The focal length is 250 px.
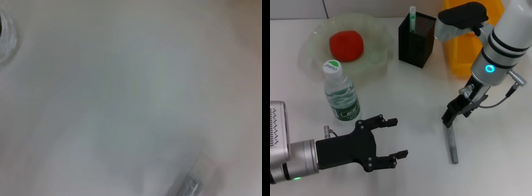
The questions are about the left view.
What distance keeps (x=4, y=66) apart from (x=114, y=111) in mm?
118

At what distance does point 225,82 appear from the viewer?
210 millimetres

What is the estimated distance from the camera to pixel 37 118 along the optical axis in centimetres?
23.4

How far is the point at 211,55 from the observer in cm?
21.4

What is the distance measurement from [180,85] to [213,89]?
28mm

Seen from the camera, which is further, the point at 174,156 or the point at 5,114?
the point at 5,114

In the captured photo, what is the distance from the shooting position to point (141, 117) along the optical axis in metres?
0.22

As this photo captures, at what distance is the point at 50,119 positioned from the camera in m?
0.23

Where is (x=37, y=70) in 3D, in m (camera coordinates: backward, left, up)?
(-0.237, 0.091, 0.026)

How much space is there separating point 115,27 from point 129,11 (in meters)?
0.02

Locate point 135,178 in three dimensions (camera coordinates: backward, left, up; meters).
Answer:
(-0.216, -0.001, -0.070)

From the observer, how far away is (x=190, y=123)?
0.697ft

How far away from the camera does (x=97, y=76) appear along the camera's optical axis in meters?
0.23

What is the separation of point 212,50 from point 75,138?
0.473 feet

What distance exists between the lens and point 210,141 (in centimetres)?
20.9

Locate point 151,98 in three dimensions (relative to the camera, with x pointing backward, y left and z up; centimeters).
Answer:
(-21.9, -1.6, 0.0)

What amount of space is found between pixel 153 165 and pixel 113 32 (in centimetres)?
12.5

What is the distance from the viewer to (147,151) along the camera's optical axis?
0.710 feet

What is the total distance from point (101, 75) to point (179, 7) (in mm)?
92
